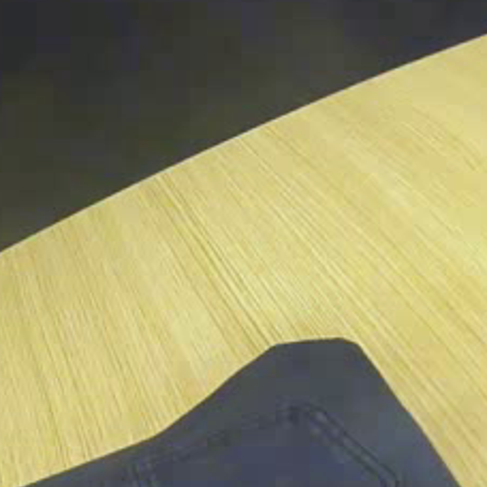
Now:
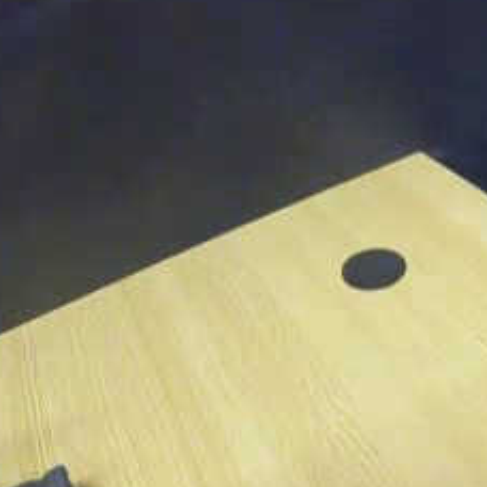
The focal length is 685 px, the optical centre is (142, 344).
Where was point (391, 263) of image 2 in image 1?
out of view
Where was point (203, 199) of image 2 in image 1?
[362, 44]
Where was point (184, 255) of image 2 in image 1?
[333, 103]
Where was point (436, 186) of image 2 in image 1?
out of view
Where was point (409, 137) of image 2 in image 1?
out of view
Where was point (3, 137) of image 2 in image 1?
out of view
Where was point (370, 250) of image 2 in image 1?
out of view
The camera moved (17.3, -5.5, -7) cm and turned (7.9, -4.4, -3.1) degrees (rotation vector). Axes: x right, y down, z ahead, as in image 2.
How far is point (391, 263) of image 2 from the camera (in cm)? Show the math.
In image 1: out of view, so can't triangulate
Depth ≈ 50.5 cm
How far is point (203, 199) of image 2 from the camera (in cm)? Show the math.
In image 1: (362, 44)
Lens distortion: too large to triangulate
Depth ≈ 56.5 cm
